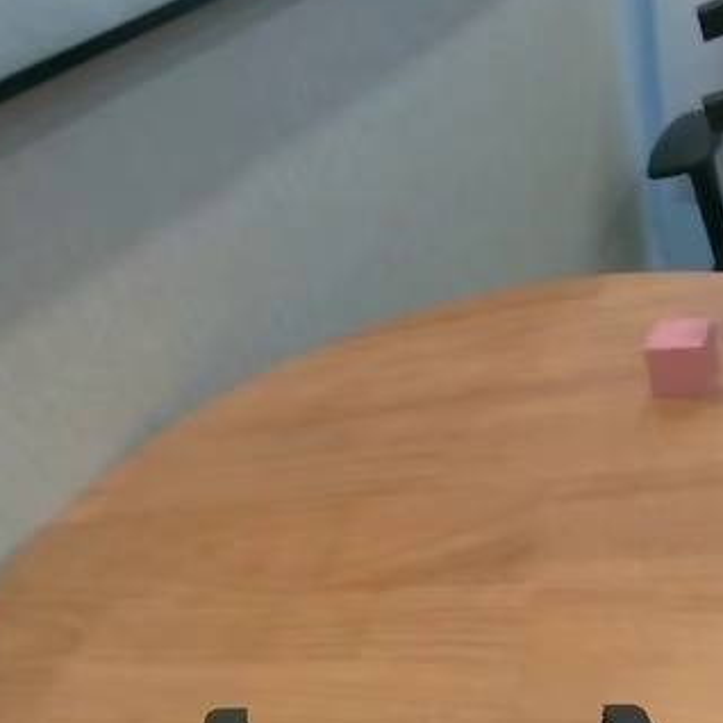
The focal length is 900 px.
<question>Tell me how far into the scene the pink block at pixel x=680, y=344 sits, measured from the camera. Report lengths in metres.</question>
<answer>approx. 0.457 m</answer>
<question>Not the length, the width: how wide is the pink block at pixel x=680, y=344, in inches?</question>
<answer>approx. 1.4 in</answer>
